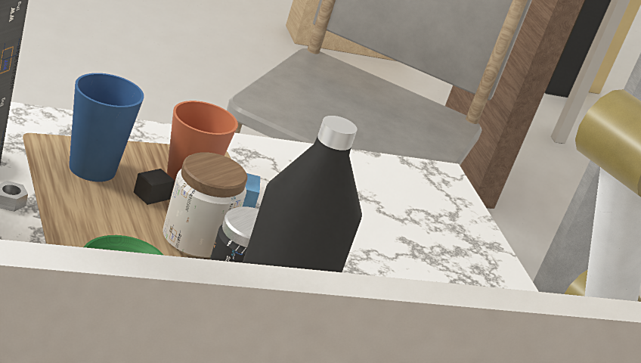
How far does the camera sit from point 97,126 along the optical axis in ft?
4.222

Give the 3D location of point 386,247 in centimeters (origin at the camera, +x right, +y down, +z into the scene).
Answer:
(8.3, 8.3, 140.3)

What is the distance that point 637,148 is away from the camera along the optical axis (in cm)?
94.1

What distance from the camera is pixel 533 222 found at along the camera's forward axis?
10.064ft

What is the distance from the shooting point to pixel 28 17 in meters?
3.253

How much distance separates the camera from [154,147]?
4.743ft

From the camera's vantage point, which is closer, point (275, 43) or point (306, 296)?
point (306, 296)

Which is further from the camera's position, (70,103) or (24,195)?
(70,103)

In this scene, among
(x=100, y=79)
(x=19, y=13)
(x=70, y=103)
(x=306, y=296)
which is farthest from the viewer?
(x=70, y=103)

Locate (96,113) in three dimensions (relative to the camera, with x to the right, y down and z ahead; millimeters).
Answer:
(-257, -78, 1277)

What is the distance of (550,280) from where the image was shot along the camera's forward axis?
8.773 ft

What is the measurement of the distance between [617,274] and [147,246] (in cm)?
49.9

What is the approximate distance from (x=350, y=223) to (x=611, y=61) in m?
3.263

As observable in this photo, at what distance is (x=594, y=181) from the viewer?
253.7cm

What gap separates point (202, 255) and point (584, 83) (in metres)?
2.456

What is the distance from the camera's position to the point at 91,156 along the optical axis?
1312 millimetres

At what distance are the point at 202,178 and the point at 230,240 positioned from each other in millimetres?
98
